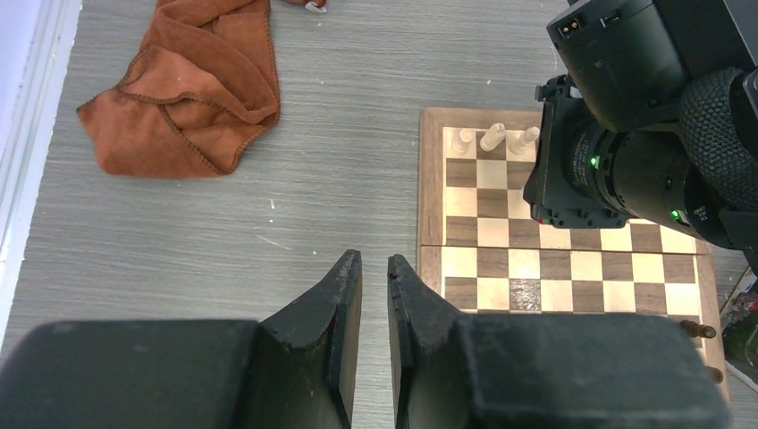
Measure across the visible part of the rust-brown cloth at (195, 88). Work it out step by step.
True span ~ 16.2 cm
Edges: (111, 88), (278, 88)
Span in the image = 278 - 111 = 167 px
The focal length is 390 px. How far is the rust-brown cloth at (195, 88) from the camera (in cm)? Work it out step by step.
Distance = focal length * true span / span in the image = 390 * 16.2 / 167 = 37.8 cm
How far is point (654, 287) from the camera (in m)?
0.37
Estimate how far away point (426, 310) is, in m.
0.09
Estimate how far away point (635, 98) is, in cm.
14.9
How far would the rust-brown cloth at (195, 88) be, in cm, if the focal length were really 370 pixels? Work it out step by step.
Distance = focal length * true span / span in the image = 370 * 16.2 / 167 = 35.9 cm
